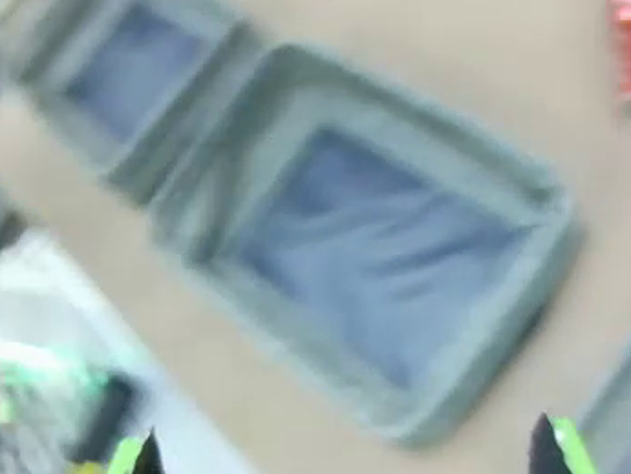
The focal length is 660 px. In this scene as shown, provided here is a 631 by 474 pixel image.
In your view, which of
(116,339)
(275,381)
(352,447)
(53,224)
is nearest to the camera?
(352,447)

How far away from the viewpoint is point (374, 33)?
2.079ft

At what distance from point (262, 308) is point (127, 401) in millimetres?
313

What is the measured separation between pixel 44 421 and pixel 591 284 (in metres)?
0.684

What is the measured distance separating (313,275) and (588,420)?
0.853ft

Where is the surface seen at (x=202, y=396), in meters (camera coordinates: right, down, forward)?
(-0.101, 0.141, 0.578)

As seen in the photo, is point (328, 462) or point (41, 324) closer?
point (328, 462)

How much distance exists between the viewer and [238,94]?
1.818 feet

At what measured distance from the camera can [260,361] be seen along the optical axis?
566mm

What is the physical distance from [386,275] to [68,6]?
20.96 inches

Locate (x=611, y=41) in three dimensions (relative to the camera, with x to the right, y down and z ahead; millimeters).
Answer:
(258, -173, 531)

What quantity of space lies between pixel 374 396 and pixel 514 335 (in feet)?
0.387

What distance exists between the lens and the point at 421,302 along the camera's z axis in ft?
1.700

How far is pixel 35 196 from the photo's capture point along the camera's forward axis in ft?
2.491

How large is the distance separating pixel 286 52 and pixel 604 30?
0.923ft

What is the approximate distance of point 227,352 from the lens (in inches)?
22.96

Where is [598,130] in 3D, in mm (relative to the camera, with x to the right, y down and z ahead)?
(231, -88, 511)

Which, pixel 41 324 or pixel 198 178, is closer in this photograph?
pixel 198 178

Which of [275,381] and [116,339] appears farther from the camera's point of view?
[116,339]

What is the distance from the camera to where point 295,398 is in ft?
1.780

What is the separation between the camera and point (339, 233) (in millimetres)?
569

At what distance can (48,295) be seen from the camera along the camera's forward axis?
88.8 centimetres

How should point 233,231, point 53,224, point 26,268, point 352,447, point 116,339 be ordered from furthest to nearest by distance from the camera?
point 26,268
point 116,339
point 53,224
point 233,231
point 352,447
